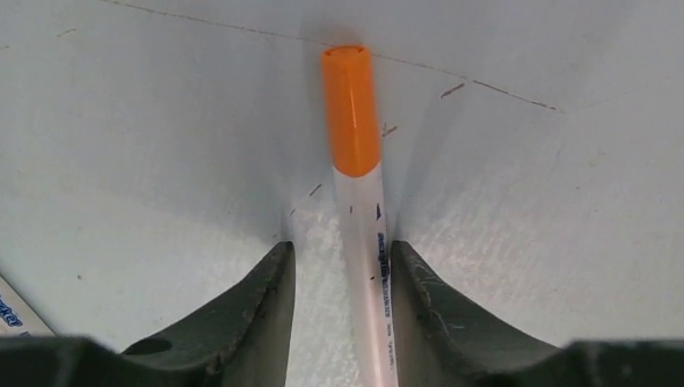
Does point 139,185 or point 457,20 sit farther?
point 139,185

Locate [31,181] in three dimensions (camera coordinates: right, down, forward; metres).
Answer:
(-0.086, -0.003, 0.138)

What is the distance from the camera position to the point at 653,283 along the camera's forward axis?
161 mm

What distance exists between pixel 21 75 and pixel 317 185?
0.079 m

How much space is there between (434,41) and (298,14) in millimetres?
33

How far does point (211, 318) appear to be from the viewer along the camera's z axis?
0.089 metres

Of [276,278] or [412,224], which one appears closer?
[276,278]

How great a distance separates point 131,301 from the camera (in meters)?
0.162

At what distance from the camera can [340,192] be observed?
0.137 metres

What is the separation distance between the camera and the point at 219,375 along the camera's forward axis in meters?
0.063

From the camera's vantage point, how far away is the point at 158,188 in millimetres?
140

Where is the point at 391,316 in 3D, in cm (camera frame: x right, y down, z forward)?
(1.6, 4.1, 16.4)

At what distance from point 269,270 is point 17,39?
8.1cm

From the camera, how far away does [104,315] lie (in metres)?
0.164

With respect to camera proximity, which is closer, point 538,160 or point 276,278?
point 276,278

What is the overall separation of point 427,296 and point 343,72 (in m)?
0.054

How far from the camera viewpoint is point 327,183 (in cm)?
14.0

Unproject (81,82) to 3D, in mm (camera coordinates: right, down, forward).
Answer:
(-65, -28, 125)

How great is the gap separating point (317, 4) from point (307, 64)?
1.4 centimetres

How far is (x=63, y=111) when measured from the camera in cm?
12.8

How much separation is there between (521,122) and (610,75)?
0.080 ft
